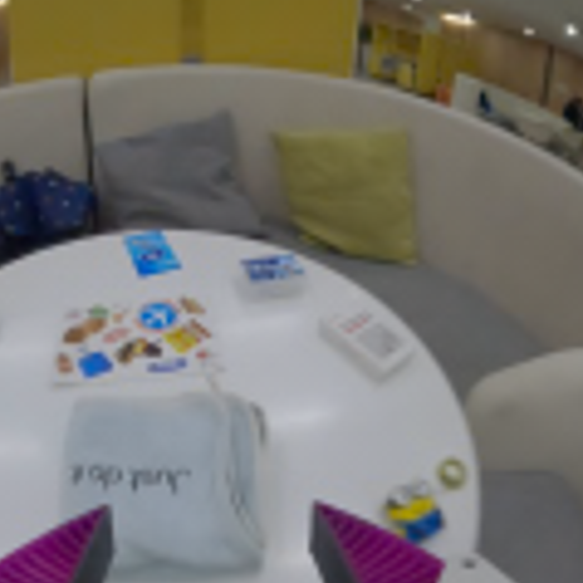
Is pixel (x=120, y=75) or pixel (x=315, y=46) the nearer one? pixel (x=120, y=75)
Could you estimate how far pixel (x=213, y=335) is from the camera? approx. 22.0 inches
How far off is pixel (x=227, y=565) from whoever took this picture? approx. 12.5 inches
Which of these is closer to the viewer: pixel (x=360, y=159) or pixel (x=428, y=36)? pixel (x=360, y=159)
What distance is pixel (x=149, y=193) from the camera at? approx. 44.2 inches
